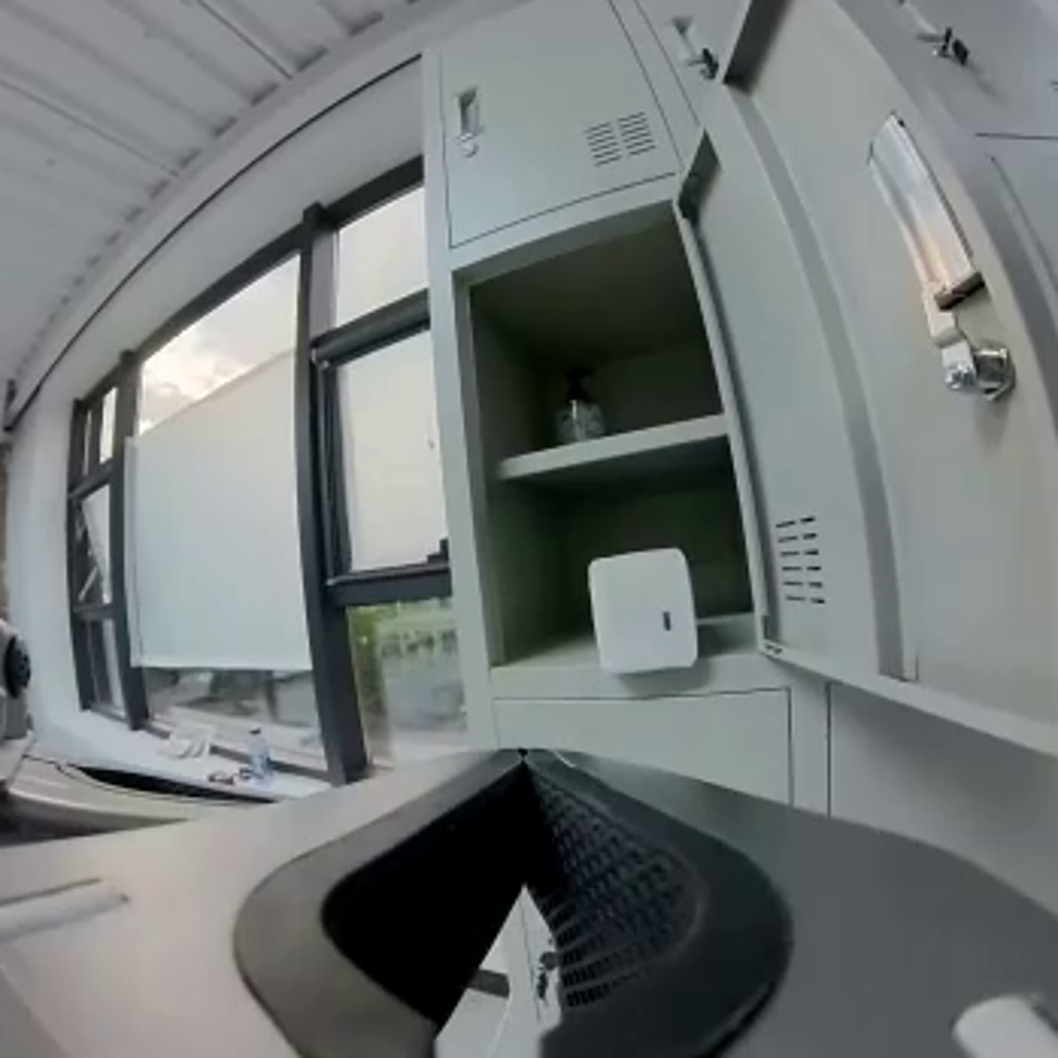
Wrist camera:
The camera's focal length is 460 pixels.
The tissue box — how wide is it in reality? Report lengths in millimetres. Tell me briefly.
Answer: Just about 76 millimeters.
